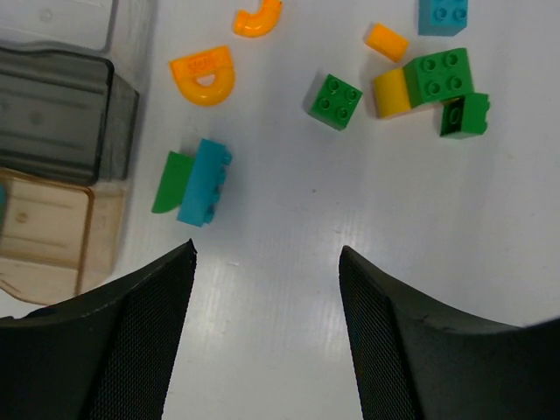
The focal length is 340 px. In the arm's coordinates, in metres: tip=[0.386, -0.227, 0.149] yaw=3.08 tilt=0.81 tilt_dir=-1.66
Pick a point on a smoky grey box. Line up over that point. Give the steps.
Smoky grey box: pixel (57, 109)
Spot straight below the gripper: (268, 221)
Offset right in the image ~ -0.168 m
Offset up in the image ~ 0.089 m
Image right, in the arm's axes = (cos(yaw), sin(yaw)) = (cos(3.08), sin(3.08)) = (-0.998, 0.062)
Image up, in the arm's axes = (-sin(yaw), cos(yaw)) = (-0.062, -0.998)
Move = offset right * image right + offset up * image up = -0.168 * (-0.998, 0.062) + 0.089 * (-0.062, -0.998) = (0.162, -0.099) m
Goal = tip + move = (0.386, -0.227) + (0.162, -0.099) = (0.548, -0.326) m
Distance to move = sqrt(0.162**2 + (-0.099)**2) = 0.190 m
Lined up before the move (within 0.02 m)? 0.190 >= 0.02, so no
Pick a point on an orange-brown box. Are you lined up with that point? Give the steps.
Orange-brown box: pixel (48, 236)
Spot straight below the gripper: (268, 221)
Offset right in the image ~ -0.179 m
Offset up in the image ~ -0.012 m
Image right, in the arm's axes = (cos(yaw), sin(yaw)) = (cos(3.08), sin(3.08)) = (-0.998, 0.062)
Image up, in the arm's axes = (-sin(yaw), cos(yaw)) = (-0.062, -0.998)
Move = offset right * image right + offset up * image up = -0.179 * (-0.998, 0.062) + (-0.012) * (-0.062, -0.998) = (0.179, 0.001) m
Goal = tip + move = (0.386, -0.227) + (0.179, 0.001) = (0.565, -0.226) m
Distance to move = sqrt(0.179**2 + 0.001**2) = 0.179 m
Lined up (within 0.02 m)? 0.179 >= 0.02, so no
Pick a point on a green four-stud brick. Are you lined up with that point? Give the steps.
Green four-stud brick: pixel (334, 101)
Spot straight below the gripper: (268, 221)
Offset right in the image ~ 0.051 m
Offset up in the image ~ 0.096 m
Image right, in the arm's axes = (cos(yaw), sin(yaw)) = (cos(3.08), sin(3.08)) = (-0.998, 0.062)
Image up, in the arm's axes = (-sin(yaw), cos(yaw)) = (-0.062, -0.998)
Move = offset right * image right + offset up * image up = 0.051 * (-0.998, 0.062) + 0.096 * (-0.062, -0.998) = (-0.057, -0.093) m
Goal = tip + move = (0.386, -0.227) + (-0.057, -0.093) = (0.329, -0.320) m
Distance to move = sqrt((-0.057)**2 + (-0.093)**2) = 0.109 m
Lined up (within 0.02 m)? 0.109 >= 0.02, so no
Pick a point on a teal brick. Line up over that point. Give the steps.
Teal brick: pixel (203, 181)
Spot straight below the gripper: (268, 221)
Offset right in the image ~ -0.047 m
Offset up in the image ~ 0.033 m
Image right, in the arm's axes = (cos(yaw), sin(yaw)) = (cos(3.08), sin(3.08)) = (-0.998, 0.062)
Image up, in the arm's axes = (-sin(yaw), cos(yaw)) = (-0.062, -0.998)
Move = offset right * image right + offset up * image up = -0.047 * (-0.998, 0.062) + 0.033 * (-0.062, -0.998) = (0.045, -0.036) m
Goal = tip + move = (0.386, -0.227) + (0.045, -0.036) = (0.431, -0.263) m
Distance to move = sqrt(0.045**2 + (-0.036)**2) = 0.058 m
Lined up before the move (within 0.02 m)? 0.058 >= 0.02, so no
